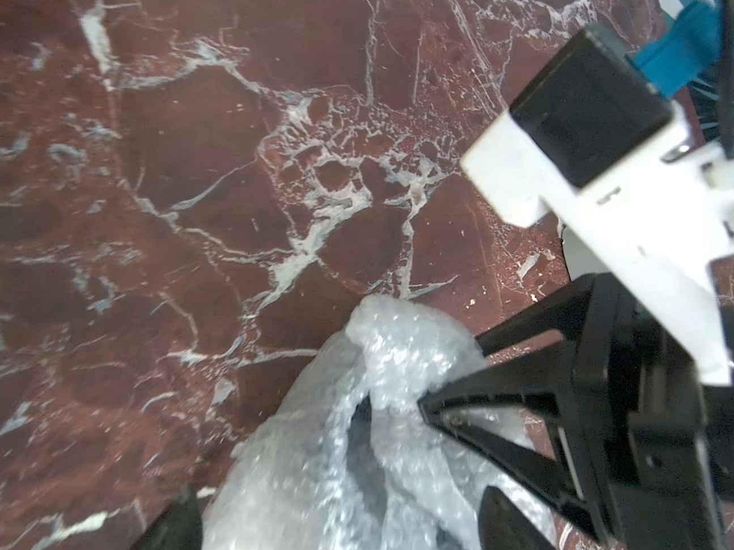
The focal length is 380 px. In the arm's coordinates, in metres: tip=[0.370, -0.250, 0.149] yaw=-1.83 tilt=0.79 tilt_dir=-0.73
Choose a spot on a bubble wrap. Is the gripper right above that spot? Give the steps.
Bubble wrap: pixel (342, 537)
Spot straight below the gripper: (241, 433)
Offset right in the picture ~ 0.023 m
Offset up in the picture ~ -0.027 m
Picture right, in the arm's axes = (cos(yaw), sin(yaw)) = (cos(-1.83), sin(-1.83)) = (-0.256, -0.967)
Picture up, in the arm's axes = (-sin(yaw), cos(yaw)) = (0.967, -0.256)
Move = offset right * picture right + offset up * picture up = 0.023 * (-0.256, -0.967) + (-0.027) * (0.967, -0.256) = (-0.032, -0.015) m
Goal = tip + move = (0.370, -0.250) + (-0.032, -0.015) = (0.338, -0.265) m
Length of the move = sqrt((-0.032)**2 + (-0.015)**2) = 0.035 m
Lined up (within 0.02 m)? 0.035 >= 0.02, so no
